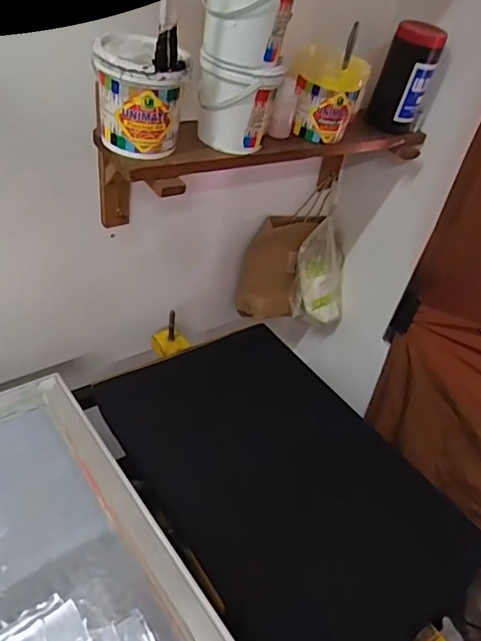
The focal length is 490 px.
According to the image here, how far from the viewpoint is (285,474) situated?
99.9 centimetres

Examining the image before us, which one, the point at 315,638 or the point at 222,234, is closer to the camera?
the point at 315,638

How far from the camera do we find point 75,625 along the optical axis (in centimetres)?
57.1

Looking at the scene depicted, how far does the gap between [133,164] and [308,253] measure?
24.98 inches

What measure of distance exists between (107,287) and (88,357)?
0.554 ft

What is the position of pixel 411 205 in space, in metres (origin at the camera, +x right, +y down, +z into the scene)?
(0.364, -0.245, 1.051)

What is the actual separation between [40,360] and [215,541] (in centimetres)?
53.6

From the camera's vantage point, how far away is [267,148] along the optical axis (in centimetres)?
79.2

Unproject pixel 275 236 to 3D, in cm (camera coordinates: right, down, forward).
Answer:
(8.3, -19.9, 117.1)

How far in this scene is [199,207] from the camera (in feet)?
3.560

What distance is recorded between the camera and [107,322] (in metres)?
1.085

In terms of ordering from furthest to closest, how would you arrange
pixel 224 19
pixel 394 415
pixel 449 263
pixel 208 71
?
pixel 394 415, pixel 449 263, pixel 208 71, pixel 224 19

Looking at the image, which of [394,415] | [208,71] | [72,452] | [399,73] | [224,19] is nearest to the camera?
[224,19]

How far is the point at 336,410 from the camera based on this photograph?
972 millimetres

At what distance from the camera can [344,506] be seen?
0.943m

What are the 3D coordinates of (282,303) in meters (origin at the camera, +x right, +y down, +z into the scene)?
(0.107, -0.043, 1.268)

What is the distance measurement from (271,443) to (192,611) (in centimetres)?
46.9

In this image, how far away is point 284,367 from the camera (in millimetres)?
1037

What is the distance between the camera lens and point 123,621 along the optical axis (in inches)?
22.67

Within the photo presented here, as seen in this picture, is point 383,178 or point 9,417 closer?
point 9,417

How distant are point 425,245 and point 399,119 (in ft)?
0.861

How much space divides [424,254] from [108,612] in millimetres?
869

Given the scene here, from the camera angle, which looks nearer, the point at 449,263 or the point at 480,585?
the point at 449,263
